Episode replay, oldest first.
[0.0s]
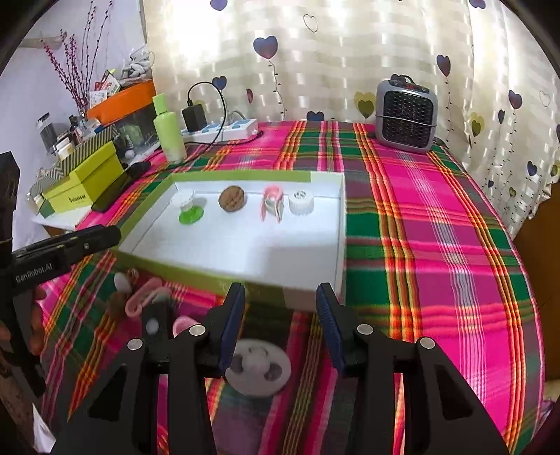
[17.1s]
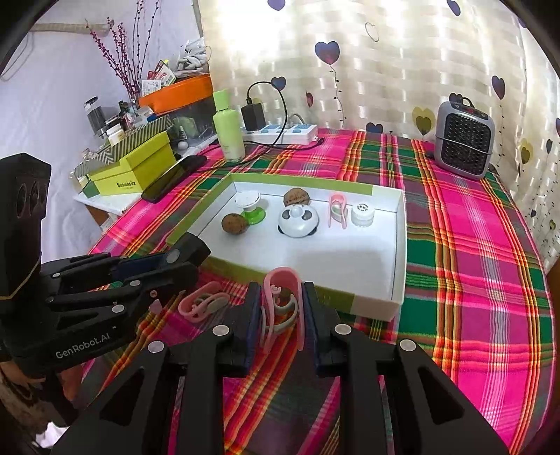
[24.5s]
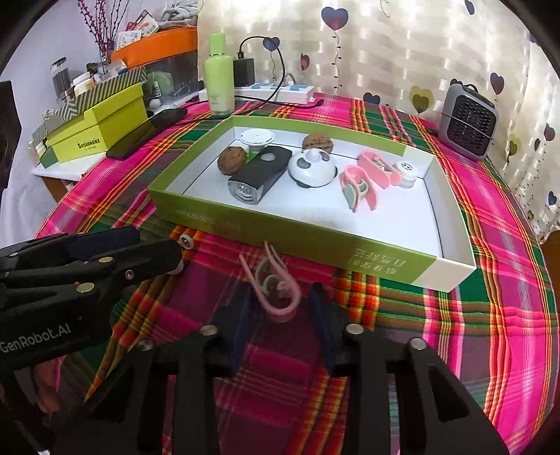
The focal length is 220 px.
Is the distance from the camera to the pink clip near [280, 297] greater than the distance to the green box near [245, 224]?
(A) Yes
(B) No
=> B
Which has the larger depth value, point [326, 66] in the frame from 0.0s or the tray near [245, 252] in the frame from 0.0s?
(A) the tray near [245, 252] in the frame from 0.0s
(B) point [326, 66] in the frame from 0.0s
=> B
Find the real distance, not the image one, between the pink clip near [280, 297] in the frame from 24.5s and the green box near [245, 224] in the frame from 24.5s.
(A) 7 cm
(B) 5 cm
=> B
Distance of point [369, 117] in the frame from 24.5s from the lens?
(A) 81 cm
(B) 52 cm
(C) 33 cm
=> C
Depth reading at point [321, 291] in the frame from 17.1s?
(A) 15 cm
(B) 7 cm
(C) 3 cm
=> A
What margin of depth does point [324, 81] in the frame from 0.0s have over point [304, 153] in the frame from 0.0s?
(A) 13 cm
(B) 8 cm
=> B
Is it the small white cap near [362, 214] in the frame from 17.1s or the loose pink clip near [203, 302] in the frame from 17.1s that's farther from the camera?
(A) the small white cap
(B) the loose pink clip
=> A
